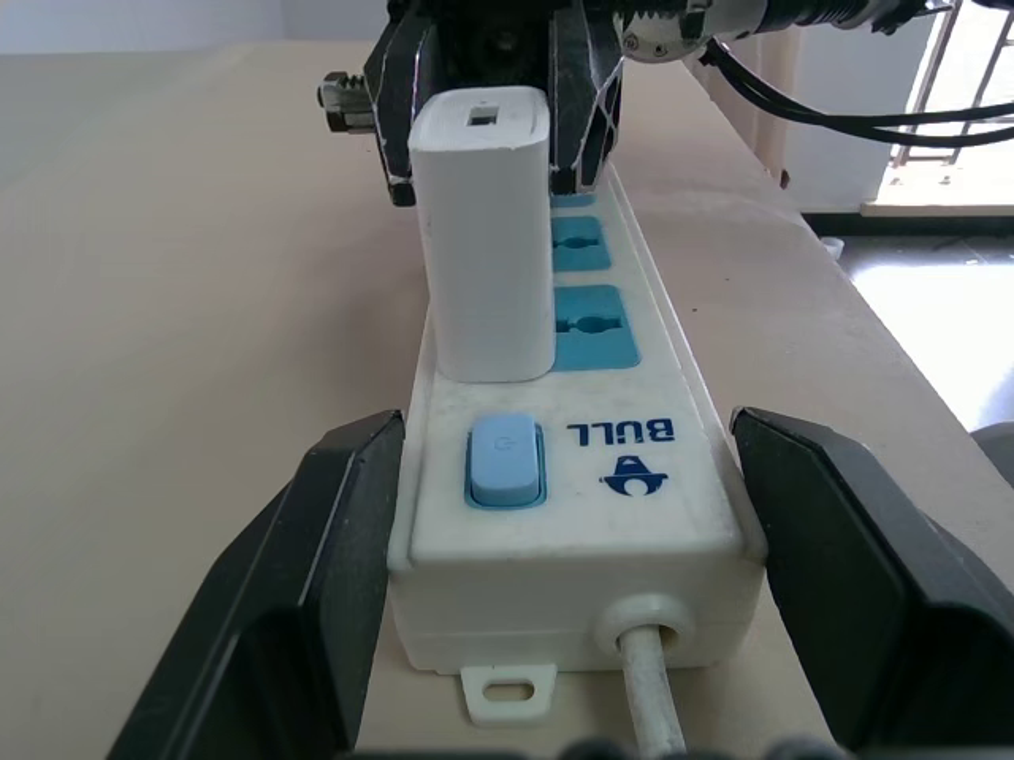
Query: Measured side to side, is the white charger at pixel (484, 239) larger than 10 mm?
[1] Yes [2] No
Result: 1
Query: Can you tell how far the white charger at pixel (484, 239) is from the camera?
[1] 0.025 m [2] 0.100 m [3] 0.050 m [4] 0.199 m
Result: 2
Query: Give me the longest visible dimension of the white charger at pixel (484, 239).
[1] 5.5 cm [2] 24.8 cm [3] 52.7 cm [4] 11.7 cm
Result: 1
